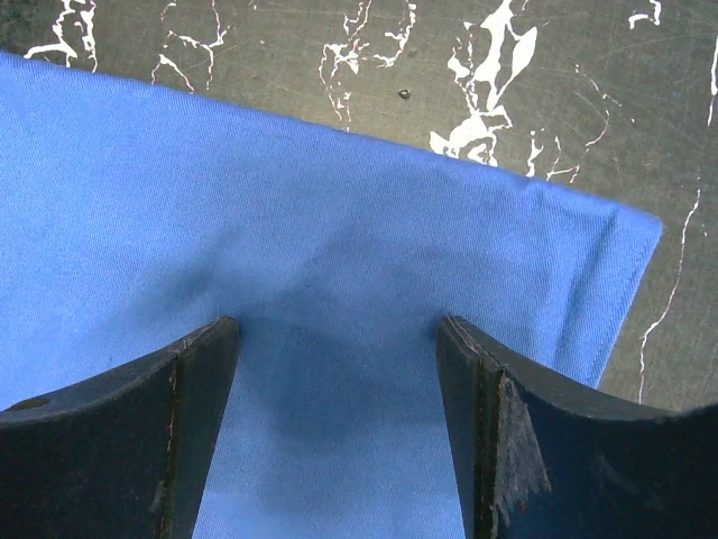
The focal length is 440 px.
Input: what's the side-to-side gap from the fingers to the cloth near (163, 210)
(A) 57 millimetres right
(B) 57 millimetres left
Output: B
